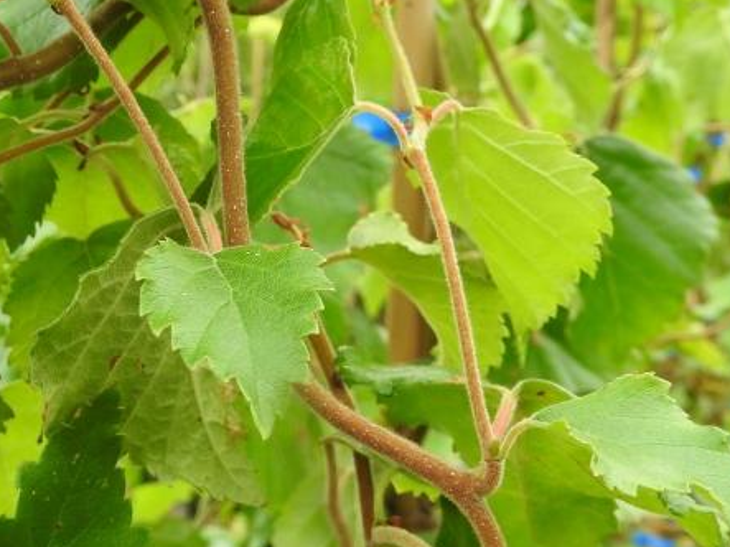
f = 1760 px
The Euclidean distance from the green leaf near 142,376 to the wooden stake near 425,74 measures 0.22 meters.
